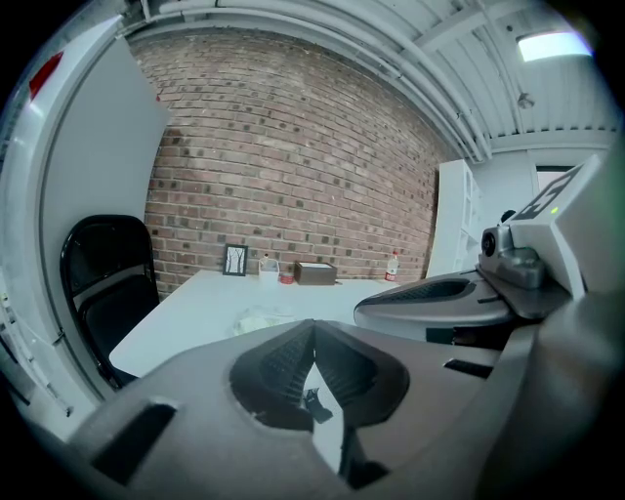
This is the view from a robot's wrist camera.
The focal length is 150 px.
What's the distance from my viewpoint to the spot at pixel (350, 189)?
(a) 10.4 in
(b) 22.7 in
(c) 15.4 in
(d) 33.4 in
(d) 33.4 in
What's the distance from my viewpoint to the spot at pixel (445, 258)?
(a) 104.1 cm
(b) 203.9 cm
(a) 104.1 cm
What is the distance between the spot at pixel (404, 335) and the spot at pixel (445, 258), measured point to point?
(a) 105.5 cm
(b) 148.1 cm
(b) 148.1 cm
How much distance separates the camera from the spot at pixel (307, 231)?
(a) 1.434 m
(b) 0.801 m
(b) 0.801 m
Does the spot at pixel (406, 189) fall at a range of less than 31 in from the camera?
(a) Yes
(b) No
(b) No
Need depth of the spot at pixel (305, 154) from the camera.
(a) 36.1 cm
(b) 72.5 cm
(b) 72.5 cm
